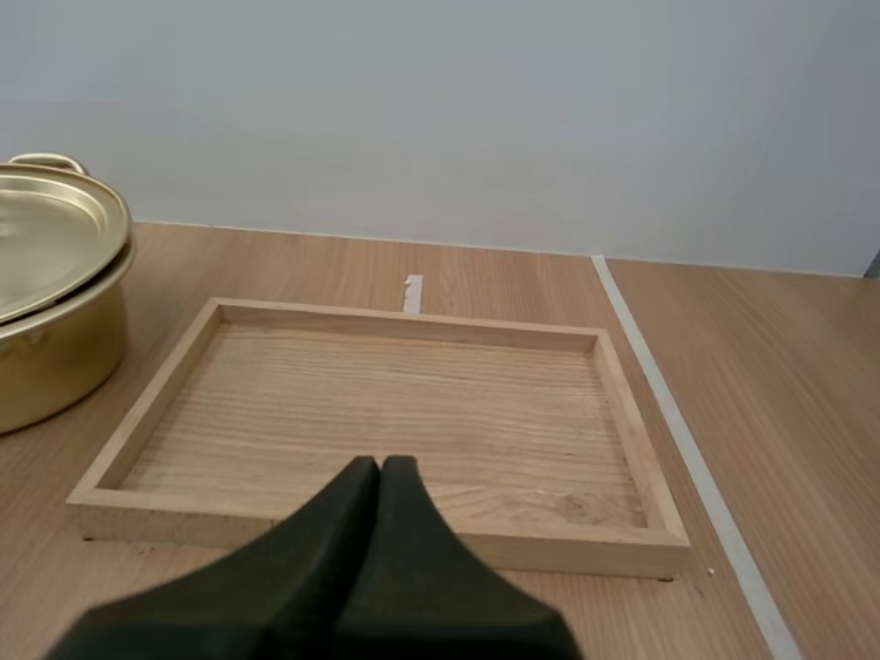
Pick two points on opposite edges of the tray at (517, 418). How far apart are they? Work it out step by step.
Actual size ≈ 26.0 cm
Edge pixels: (126, 416), (653, 454)
Apparent size = √((653 - 126)² + (454 - 416)²) = 528 px
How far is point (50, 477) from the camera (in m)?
0.253
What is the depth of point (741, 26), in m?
0.380
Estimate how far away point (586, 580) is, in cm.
23.2
